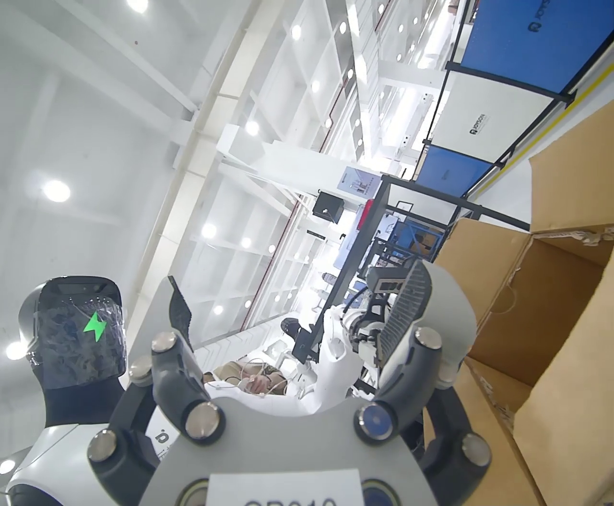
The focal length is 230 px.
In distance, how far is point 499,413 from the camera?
0.812 feet

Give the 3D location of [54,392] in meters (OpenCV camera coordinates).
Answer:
(-0.408, 0.242, 0.349)

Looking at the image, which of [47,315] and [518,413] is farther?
[47,315]

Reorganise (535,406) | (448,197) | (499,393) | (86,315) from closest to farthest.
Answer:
(535,406)
(499,393)
(86,315)
(448,197)

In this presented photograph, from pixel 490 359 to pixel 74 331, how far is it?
0.717m

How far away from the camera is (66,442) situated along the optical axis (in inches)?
11.77

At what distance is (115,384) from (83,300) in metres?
0.167

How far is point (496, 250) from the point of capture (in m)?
0.393

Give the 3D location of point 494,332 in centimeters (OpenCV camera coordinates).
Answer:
(32.7, 14.6, 37.4)

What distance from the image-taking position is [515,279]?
365 millimetres

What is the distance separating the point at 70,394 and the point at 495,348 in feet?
2.333

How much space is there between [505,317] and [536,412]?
8.25 inches

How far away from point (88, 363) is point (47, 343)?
7.5 cm

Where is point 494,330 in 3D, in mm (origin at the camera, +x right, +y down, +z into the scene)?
(327, 143, 375)

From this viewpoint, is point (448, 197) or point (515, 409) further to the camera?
point (448, 197)

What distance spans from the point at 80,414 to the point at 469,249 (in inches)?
28.84

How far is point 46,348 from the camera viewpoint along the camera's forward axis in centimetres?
35.8

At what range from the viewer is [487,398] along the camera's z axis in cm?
27.7

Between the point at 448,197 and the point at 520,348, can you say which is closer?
the point at 520,348

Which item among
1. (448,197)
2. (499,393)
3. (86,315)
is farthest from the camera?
(448,197)

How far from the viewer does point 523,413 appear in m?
0.215

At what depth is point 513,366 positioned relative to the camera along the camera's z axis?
359 millimetres

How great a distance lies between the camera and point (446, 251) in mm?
457
